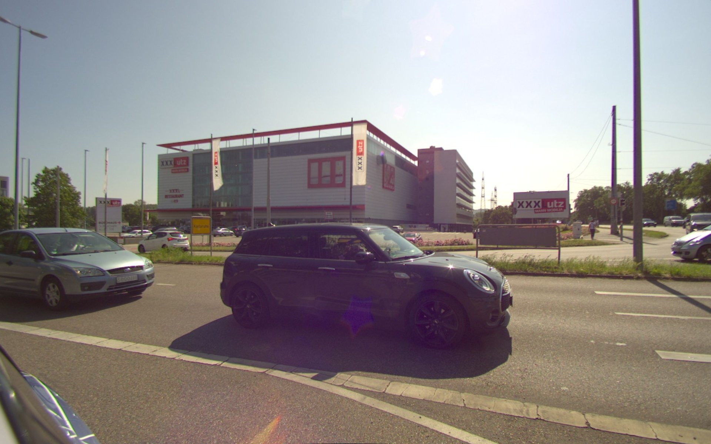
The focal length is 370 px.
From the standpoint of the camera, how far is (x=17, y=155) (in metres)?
20.0

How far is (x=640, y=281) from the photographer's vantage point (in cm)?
802

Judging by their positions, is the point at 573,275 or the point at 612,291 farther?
the point at 573,275

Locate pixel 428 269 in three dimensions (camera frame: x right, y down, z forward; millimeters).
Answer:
(898, 540, 4230)

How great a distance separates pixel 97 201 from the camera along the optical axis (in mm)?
44949

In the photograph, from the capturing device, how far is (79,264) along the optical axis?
680 centimetres

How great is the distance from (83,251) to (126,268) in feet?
3.59

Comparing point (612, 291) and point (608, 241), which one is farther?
point (608, 241)

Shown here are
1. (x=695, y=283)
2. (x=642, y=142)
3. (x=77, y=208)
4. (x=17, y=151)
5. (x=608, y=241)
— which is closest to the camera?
(x=695, y=283)

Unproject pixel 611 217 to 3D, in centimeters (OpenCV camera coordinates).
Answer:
(2464, -27, 3475)

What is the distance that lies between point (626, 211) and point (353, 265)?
31718 millimetres

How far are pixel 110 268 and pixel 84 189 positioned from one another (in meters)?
61.8

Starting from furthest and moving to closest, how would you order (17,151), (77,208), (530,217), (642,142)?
(530,217) → (77,208) → (17,151) → (642,142)

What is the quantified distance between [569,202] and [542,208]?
386 cm

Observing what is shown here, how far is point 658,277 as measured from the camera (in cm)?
814

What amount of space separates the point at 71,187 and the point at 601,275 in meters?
62.1

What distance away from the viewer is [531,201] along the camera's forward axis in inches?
2381

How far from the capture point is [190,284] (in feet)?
32.1

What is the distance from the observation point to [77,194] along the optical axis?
50.4m

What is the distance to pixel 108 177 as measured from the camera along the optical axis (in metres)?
43.1

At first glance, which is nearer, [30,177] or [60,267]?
[60,267]

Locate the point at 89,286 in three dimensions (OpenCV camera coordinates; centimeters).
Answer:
(-463, 114, 656)

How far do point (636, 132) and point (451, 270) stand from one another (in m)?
8.05
